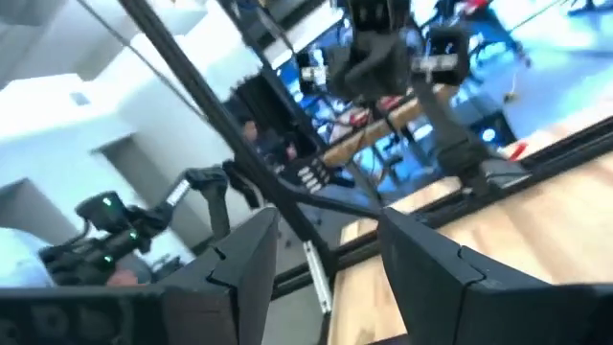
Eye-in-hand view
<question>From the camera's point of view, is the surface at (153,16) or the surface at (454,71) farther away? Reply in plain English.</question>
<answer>Between the surface at (454,71) and the surface at (153,16), the object deeper in the scene is the surface at (153,16).</answer>
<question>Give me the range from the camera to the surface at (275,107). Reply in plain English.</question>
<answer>The surface at (275,107) lies at roughly 335.3 centimeters from the camera.</answer>
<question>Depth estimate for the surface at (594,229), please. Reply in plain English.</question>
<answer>In camera coordinates, the surface at (594,229) has a depth of 43.5 centimeters.</answer>
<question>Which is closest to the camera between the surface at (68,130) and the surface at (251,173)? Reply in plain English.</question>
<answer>Between the surface at (68,130) and the surface at (251,173), the one more in the foreground is the surface at (251,173).</answer>
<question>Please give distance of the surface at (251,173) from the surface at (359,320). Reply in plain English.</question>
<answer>Measured in 3D, the distance from the surface at (251,173) to the surface at (359,320) is 34.0 centimeters.</answer>
